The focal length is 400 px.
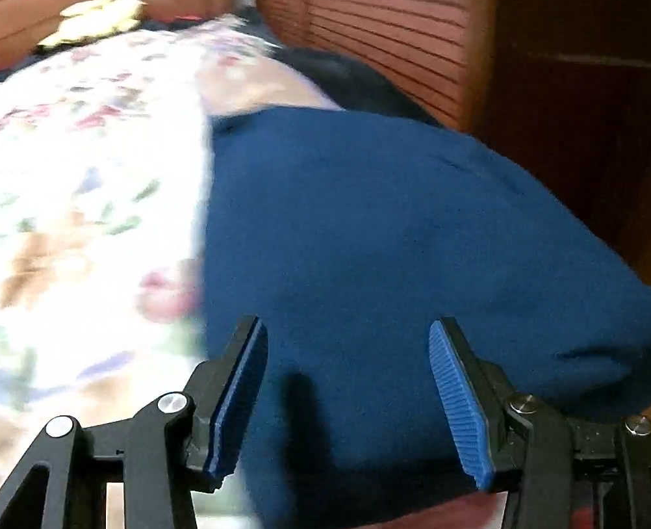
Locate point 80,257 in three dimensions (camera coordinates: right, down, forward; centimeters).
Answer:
(-24.9, 0.1, 36.3)

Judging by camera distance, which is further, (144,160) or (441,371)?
(144,160)

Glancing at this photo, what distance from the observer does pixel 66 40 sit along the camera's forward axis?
1.294 metres

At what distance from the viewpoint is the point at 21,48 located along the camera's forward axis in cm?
131.0

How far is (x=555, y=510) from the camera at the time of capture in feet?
0.156

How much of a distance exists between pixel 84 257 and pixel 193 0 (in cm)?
175.2

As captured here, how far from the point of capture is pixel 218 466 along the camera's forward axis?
0.068 metres

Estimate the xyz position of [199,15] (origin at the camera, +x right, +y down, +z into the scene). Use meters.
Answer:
(-0.624, -1.147, 1.606)

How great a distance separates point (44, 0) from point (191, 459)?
7.048ft

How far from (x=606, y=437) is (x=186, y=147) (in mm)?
537

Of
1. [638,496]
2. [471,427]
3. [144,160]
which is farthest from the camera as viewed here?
[144,160]

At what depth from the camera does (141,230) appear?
376mm

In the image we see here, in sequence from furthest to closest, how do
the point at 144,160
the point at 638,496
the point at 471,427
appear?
the point at 144,160 > the point at 471,427 > the point at 638,496

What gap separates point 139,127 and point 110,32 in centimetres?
125.1

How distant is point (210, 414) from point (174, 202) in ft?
1.206

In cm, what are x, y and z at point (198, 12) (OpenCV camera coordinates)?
(-62.8, -116.2, 159.9)

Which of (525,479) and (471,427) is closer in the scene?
(525,479)

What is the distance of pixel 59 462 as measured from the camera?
5.6 cm

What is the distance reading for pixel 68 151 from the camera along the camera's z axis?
0.588 metres

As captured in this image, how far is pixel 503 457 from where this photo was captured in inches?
2.55

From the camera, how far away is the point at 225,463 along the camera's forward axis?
0.072 m

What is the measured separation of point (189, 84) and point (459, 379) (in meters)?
0.780
